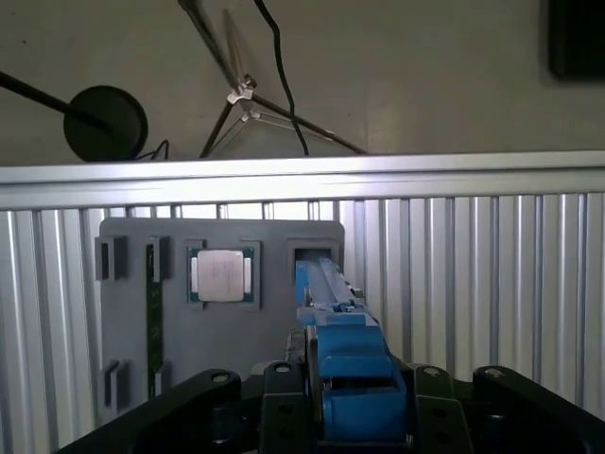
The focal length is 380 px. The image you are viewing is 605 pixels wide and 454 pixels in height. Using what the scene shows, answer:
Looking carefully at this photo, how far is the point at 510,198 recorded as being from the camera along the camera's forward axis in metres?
0.33

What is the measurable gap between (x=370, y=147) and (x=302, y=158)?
865mm

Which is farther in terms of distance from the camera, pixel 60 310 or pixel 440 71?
pixel 440 71

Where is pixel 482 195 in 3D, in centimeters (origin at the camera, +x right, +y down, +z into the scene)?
(16.0, -3.3, 33.1)

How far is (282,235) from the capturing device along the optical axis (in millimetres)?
318

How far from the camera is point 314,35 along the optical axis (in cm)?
112.7

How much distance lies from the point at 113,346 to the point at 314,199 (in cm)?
21.3

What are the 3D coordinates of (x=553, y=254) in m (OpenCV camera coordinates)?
(0.226, 0.020, 0.333)

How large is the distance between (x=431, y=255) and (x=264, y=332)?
6.33 inches

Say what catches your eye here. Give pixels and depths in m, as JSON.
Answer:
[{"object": "slatted worktop", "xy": [473, 283], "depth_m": 0.332}, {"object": "small square pale chip", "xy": [220, 275], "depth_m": 0.304}, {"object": "stand", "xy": [128, 340], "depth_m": 0.318}, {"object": "thin green strip", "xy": [149, 304], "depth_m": 0.295}]

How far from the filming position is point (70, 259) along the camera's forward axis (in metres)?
0.32

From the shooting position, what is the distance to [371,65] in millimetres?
1134

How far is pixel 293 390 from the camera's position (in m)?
0.10

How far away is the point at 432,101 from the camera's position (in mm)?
1141

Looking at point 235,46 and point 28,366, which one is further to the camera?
point 235,46

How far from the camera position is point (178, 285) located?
0.32 metres

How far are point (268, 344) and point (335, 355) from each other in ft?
0.73
